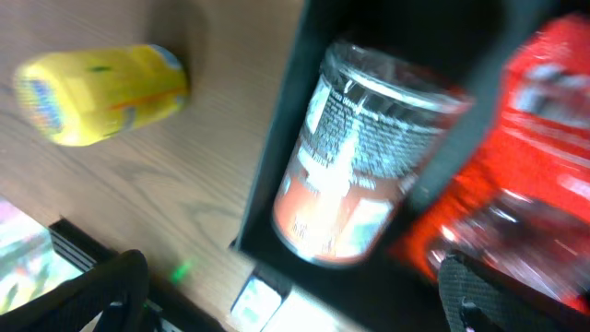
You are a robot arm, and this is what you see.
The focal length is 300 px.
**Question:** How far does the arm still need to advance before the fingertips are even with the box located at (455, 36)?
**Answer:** 0.092 m.

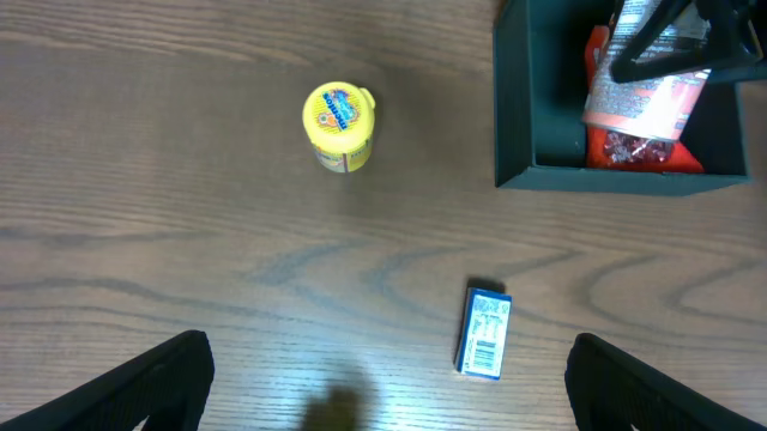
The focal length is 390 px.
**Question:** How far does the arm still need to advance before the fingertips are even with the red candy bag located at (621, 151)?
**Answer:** 0.287 m.

